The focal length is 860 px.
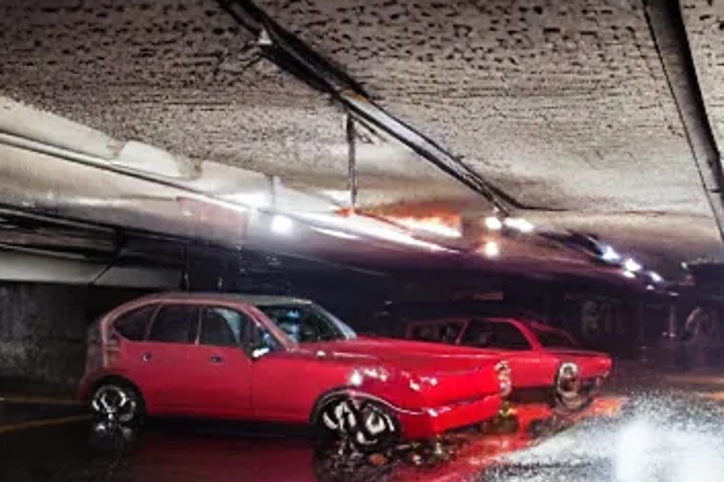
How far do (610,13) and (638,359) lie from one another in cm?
2241

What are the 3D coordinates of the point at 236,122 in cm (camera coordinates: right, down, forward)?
(-93, -90, 712)

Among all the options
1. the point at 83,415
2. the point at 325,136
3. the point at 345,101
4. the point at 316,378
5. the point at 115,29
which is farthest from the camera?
the point at 83,415

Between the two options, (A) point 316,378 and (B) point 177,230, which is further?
(B) point 177,230

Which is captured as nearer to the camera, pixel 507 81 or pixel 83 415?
pixel 507 81

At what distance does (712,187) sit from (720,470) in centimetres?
339

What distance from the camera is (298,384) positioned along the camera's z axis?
963cm

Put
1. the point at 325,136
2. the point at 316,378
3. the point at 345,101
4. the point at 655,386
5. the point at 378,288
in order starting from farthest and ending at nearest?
the point at 378,288 > the point at 655,386 > the point at 316,378 > the point at 325,136 > the point at 345,101

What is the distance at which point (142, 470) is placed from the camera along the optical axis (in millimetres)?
7942

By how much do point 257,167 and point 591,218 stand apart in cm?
547

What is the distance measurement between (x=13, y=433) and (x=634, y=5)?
353 inches

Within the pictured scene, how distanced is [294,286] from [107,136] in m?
18.0

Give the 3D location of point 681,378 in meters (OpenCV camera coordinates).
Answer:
(6.82, 2.91, 17.44)

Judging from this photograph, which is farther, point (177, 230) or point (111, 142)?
point (177, 230)

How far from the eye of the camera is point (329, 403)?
9438 mm

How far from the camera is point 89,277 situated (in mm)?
17290

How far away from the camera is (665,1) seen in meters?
4.04

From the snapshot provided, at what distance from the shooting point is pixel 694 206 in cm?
1097

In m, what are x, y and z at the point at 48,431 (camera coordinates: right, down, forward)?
(-3.61, 2.27, 10.68)

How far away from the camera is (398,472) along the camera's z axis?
7485 mm

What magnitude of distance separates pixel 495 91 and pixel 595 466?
3.59m

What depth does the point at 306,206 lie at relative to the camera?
10.7 metres

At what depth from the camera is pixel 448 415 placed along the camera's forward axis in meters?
9.07
